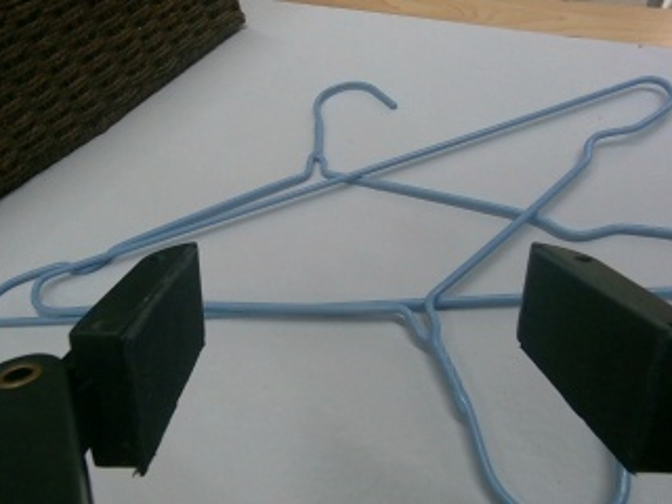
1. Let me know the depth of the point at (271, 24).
Approximately 43.7 centimetres
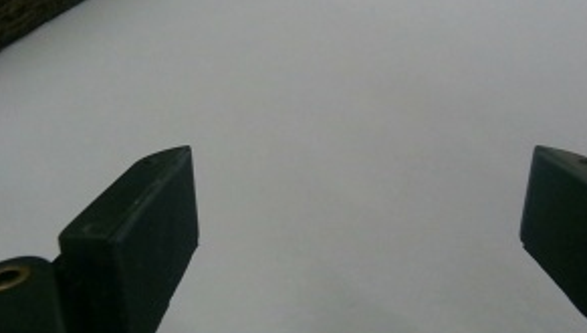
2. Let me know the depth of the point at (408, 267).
Approximately 18.1 centimetres
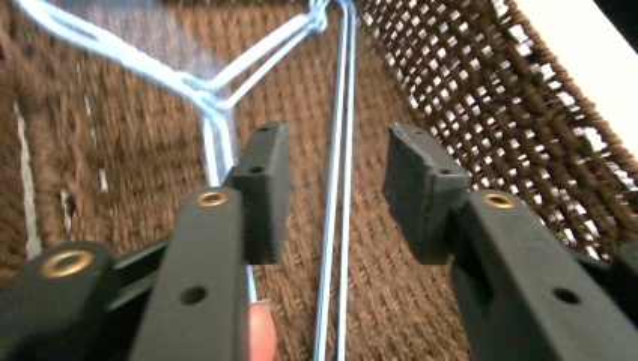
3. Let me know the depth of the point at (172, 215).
Approximately 19.1 centimetres
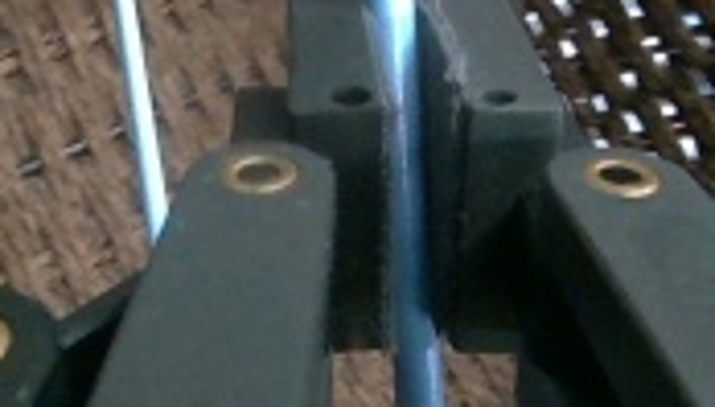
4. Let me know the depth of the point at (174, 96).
Approximately 22.4 centimetres
